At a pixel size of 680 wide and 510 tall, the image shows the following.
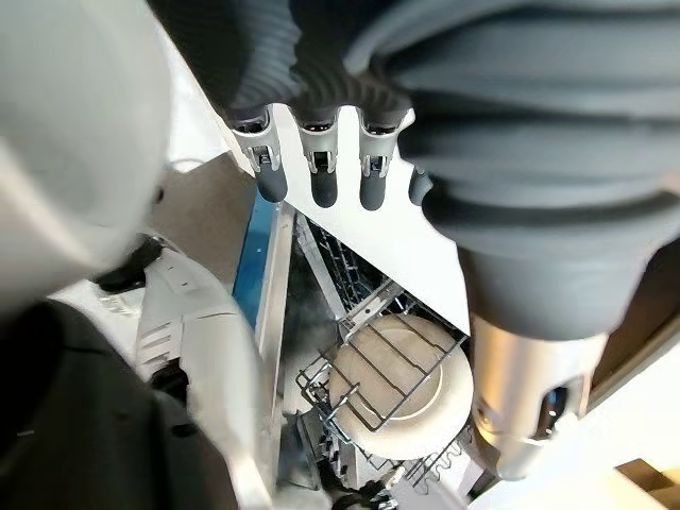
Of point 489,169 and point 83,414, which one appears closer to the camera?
point 489,169

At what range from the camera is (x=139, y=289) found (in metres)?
0.392

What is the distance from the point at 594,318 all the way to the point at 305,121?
4.41 inches

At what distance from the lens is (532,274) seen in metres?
0.061

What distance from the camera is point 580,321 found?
0.065 meters

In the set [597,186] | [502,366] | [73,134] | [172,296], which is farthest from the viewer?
[172,296]

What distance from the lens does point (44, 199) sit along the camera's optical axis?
0.103m

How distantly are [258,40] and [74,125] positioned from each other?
0.086m

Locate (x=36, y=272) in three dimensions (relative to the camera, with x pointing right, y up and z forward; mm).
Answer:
(-106, 1, 114)

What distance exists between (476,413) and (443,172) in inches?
2.93

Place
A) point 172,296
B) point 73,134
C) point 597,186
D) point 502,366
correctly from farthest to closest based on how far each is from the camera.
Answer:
1. point 172,296
2. point 73,134
3. point 502,366
4. point 597,186

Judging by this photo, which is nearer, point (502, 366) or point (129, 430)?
point (502, 366)

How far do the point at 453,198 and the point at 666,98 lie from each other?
3.1cm

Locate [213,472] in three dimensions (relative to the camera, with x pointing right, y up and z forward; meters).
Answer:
(-0.054, -0.080, 0.135)

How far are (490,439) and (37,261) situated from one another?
155mm

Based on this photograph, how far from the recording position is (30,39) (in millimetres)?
99

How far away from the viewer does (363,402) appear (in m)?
0.452

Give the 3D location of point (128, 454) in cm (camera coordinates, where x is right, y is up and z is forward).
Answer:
(-7.6, -6.2, 11.6)

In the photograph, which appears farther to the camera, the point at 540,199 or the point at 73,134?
the point at 73,134

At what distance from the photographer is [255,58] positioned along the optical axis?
71 millimetres

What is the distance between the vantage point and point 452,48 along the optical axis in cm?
4.7

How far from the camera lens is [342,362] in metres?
0.488

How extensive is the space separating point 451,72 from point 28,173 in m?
0.120
